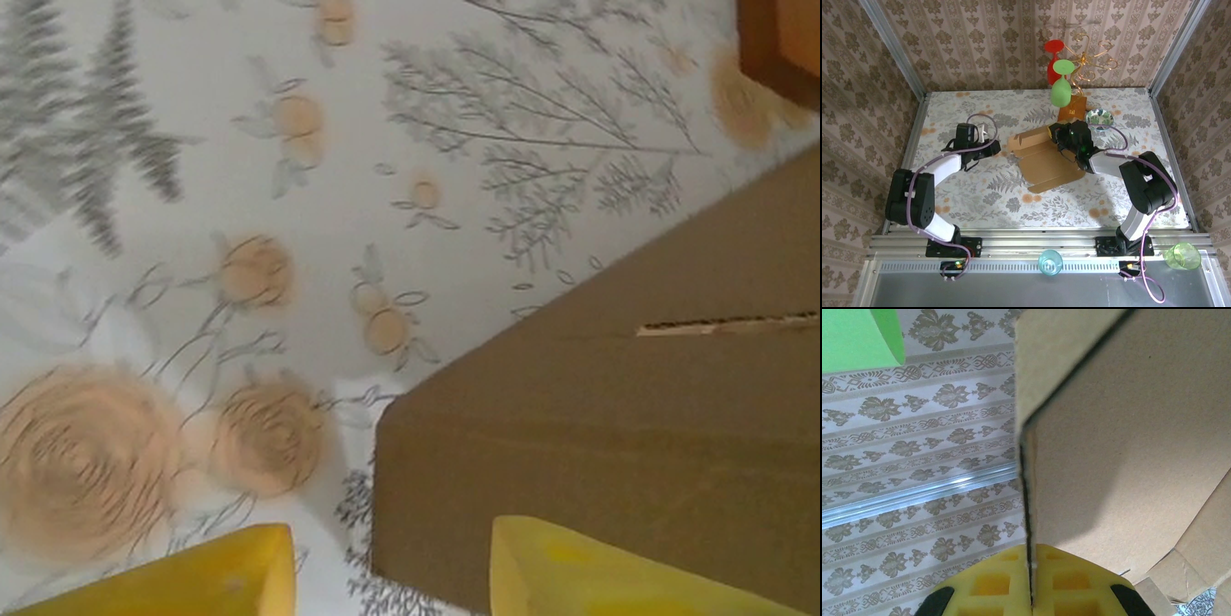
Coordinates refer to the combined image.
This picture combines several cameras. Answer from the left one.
the box @ (707, 406) distance (gripper tips):
5.8 centimetres.
